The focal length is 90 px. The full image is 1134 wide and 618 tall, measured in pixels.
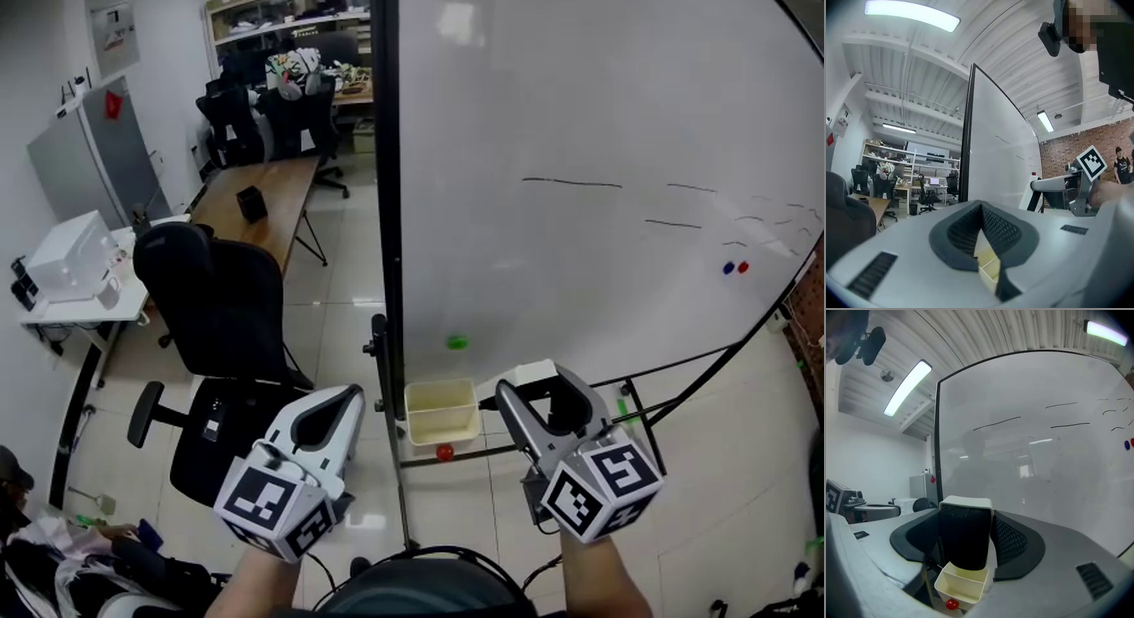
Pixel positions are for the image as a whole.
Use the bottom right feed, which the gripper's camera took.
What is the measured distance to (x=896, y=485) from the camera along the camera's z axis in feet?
5.498

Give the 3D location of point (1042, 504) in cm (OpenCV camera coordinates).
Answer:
(13.6, 8.4, 17.0)

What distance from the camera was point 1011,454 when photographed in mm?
205

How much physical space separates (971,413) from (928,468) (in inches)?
113.20

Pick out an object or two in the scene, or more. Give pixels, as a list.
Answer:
- box (961,585)
- eraser (966,541)

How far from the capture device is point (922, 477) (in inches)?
75.36

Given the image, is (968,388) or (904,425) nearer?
(968,388)

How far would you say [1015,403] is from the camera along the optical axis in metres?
0.218

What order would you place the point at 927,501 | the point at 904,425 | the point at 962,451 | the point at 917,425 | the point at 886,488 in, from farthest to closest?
the point at 917,425 → the point at 904,425 → the point at 886,488 → the point at 927,501 → the point at 962,451

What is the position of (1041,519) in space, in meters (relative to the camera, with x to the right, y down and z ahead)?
(0.137, 0.119, 0.164)

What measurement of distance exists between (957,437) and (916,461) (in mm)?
2770

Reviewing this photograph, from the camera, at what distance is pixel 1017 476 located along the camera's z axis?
0.637 feet

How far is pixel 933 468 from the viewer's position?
2.641 meters

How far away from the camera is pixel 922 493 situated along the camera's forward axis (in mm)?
1850

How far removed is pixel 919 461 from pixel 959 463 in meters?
2.841

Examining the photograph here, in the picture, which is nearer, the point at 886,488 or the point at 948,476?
the point at 948,476

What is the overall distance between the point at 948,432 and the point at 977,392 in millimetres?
167

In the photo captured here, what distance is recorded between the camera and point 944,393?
0.309 meters
